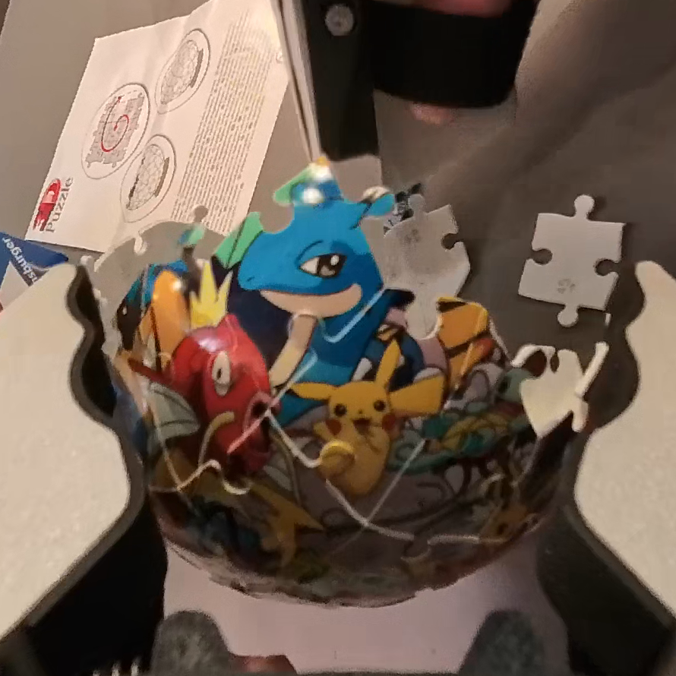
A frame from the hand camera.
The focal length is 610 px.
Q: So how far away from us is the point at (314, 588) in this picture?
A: 11.7 centimeters
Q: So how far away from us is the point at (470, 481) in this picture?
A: 10.6 centimeters
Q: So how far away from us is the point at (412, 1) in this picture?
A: 13.8 centimeters
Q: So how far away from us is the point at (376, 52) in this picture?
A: 14.2 centimeters
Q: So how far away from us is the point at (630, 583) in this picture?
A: 6.4 centimeters
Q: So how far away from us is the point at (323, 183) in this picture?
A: 10.4 centimeters
